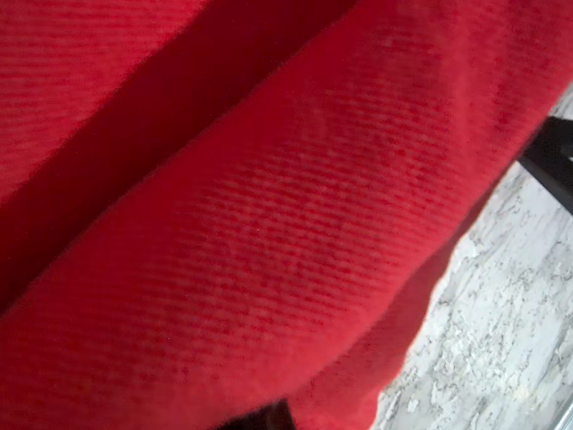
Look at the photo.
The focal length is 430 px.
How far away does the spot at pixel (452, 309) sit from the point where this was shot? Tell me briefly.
The spot at pixel (452, 309) sits about 20.0 cm away.
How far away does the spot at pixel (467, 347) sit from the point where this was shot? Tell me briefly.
The spot at pixel (467, 347) sits about 22.0 cm away.
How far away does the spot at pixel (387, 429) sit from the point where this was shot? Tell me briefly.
The spot at pixel (387, 429) sits about 20.0 cm away.
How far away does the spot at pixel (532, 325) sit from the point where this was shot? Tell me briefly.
The spot at pixel (532, 325) sits about 26.1 cm away.
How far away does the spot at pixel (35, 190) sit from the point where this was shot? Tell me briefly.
The spot at pixel (35, 190) sits about 6.7 cm away.
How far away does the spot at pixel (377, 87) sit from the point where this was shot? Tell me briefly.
The spot at pixel (377, 87) sits about 6.5 cm away.
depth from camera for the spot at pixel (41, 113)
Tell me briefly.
Roughly 6.2 cm from the viewpoint.
